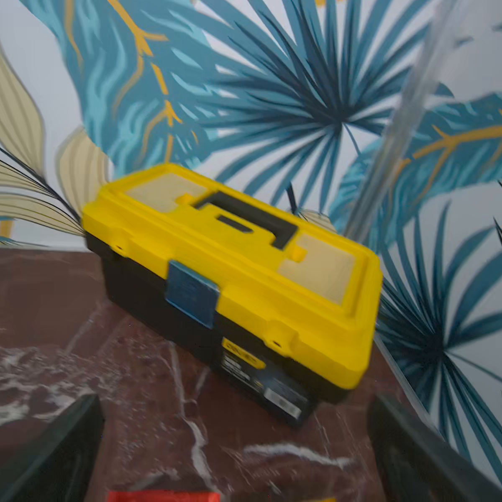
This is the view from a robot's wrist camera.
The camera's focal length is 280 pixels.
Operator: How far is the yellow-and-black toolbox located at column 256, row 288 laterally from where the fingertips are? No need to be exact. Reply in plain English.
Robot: Seen from the wrist camera, the yellow-and-black toolbox located at column 256, row 288 is offset from the fingertips by 2 cm right.
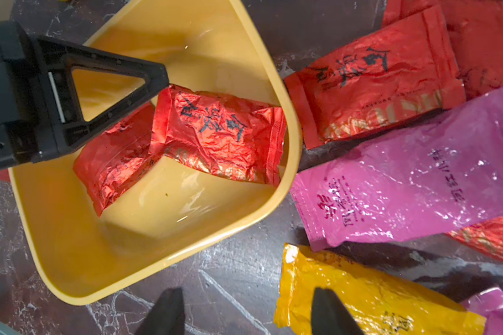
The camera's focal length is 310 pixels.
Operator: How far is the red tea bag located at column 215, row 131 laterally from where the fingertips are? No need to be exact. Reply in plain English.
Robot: Seen from the wrist camera, the red tea bag located at column 215, row 131 is offset from the fingertips by 2 cm left.
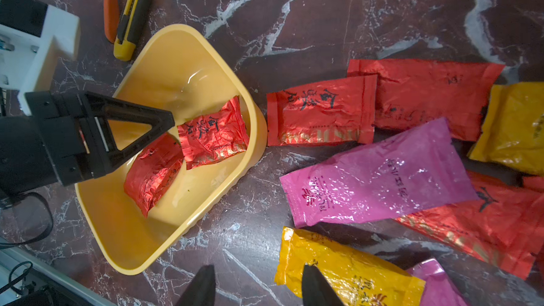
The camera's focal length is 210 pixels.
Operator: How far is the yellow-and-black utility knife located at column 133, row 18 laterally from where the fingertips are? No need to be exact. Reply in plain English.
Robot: Seen from the wrist camera, the yellow-and-black utility knife located at column 133, row 18 is offset from the fingertips by 18 cm left.
